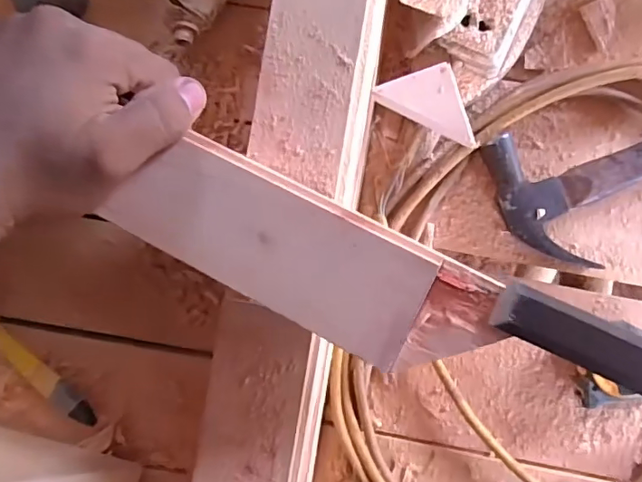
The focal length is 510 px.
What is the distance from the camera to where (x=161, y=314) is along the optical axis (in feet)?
1.129

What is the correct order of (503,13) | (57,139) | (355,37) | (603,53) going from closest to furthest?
(57,139) → (355,37) → (503,13) → (603,53)

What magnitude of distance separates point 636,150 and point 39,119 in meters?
0.396

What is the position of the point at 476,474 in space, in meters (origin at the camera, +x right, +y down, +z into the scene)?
(0.132, 0.196, 0.421)

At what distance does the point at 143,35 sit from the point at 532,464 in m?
0.444

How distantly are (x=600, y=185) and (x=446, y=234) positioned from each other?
128 mm

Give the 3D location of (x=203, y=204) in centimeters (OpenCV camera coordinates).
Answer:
(-5.6, -1.8, 25.1)

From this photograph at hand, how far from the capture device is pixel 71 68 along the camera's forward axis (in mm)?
242

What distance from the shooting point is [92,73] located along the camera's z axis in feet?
0.798

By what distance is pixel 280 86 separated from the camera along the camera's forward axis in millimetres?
292

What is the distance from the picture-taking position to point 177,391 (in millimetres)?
351

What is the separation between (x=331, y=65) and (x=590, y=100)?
0.246 metres

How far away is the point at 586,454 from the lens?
41.0 centimetres

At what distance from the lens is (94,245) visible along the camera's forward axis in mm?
353

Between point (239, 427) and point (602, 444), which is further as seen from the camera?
point (602, 444)

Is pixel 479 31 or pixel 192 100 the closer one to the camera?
pixel 192 100

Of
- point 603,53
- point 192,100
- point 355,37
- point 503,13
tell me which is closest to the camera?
point 192,100

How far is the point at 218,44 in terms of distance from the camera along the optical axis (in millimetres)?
339

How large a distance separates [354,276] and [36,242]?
0.774 ft

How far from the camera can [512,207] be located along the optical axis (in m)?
0.391

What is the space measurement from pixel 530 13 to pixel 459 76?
0.246ft

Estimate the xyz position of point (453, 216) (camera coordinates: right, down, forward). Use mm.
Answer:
(114, -21, 424)

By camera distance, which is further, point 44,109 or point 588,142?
point 588,142
